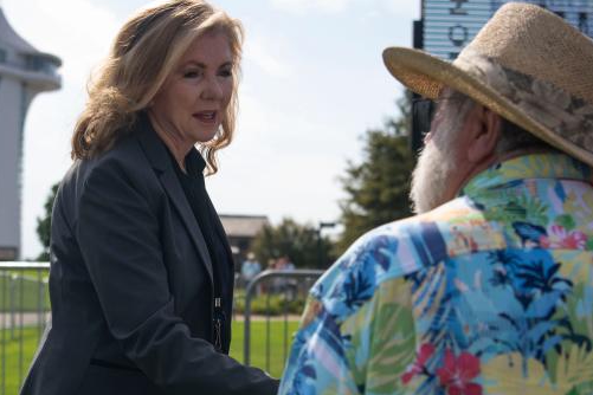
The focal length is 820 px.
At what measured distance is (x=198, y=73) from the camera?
232 centimetres

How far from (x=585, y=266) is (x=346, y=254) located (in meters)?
0.38

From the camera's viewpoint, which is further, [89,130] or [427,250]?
[89,130]

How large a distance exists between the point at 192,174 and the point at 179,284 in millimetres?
538

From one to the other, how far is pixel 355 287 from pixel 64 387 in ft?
3.23

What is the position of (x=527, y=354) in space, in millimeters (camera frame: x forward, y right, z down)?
(1321, 365, 249)

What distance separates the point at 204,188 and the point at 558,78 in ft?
4.14

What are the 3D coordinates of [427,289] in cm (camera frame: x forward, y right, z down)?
(133, 21, 15)

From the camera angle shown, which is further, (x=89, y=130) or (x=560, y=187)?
(x=89, y=130)

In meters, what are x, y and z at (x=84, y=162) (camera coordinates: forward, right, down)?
(2.17, -0.56, -0.09)

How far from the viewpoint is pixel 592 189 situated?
4.91 feet

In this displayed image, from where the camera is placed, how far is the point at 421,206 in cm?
172

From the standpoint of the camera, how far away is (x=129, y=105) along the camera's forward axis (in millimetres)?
2198

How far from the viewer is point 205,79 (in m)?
2.33

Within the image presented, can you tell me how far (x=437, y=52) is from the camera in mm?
5520

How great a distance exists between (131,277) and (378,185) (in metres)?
32.5

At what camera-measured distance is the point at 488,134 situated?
1.59 metres

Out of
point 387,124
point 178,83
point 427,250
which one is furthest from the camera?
point 387,124

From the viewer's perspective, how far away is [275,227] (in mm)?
58064

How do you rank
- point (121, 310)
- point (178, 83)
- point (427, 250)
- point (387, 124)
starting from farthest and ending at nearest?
point (387, 124) > point (178, 83) > point (121, 310) > point (427, 250)

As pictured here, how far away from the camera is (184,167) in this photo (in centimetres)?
249

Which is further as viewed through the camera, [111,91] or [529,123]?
[111,91]

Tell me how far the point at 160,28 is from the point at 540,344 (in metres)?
1.36
